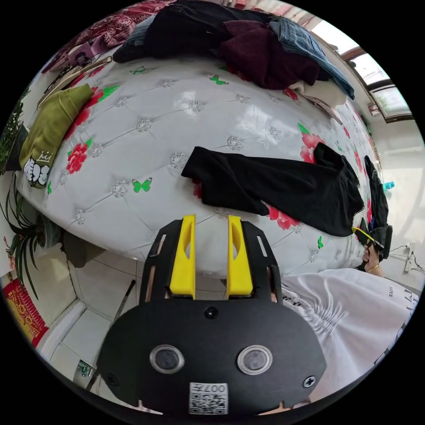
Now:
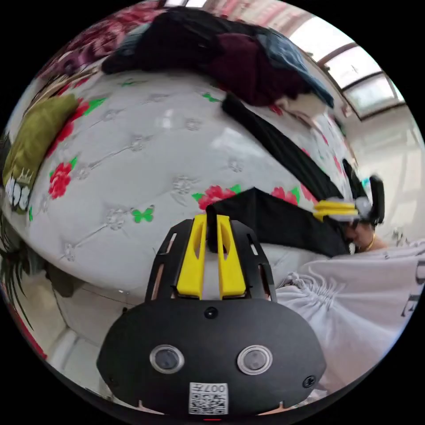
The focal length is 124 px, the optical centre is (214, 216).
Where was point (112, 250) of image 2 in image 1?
[114, 215]
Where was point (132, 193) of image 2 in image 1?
[135, 167]
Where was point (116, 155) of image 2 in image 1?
[125, 135]
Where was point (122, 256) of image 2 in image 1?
[121, 220]
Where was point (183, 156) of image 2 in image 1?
[183, 135]
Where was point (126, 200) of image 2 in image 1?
[130, 173]
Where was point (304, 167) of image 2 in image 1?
[318, 155]
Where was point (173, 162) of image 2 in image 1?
[174, 140]
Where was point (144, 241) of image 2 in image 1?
[141, 208]
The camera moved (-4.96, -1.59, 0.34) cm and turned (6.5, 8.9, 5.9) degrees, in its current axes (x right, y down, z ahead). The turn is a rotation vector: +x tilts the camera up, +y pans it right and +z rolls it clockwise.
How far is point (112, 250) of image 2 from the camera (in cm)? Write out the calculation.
In image 1: (114, 215)
Lens distortion: too large to triangulate
Estimated depth: about 14.9 cm
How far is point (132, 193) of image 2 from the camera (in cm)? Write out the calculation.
In image 1: (135, 167)
Lens distortion: too large to triangulate
Estimated depth: about 17.1 cm
